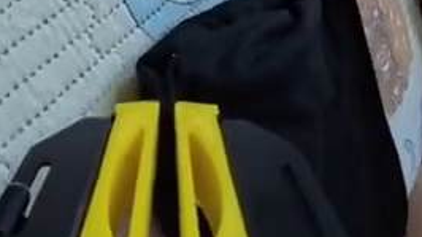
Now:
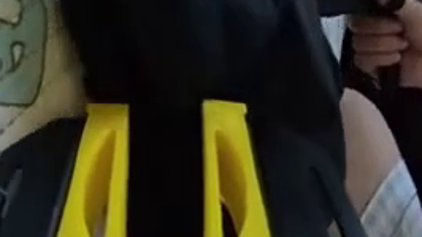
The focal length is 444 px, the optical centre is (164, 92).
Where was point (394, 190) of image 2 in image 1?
out of view
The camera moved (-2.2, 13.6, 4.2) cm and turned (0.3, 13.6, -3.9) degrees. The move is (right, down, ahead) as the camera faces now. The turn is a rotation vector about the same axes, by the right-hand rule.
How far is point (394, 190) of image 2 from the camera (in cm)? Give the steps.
Same point in image 1: out of view, so can't triangulate
Estimated depth ≈ 48.3 cm
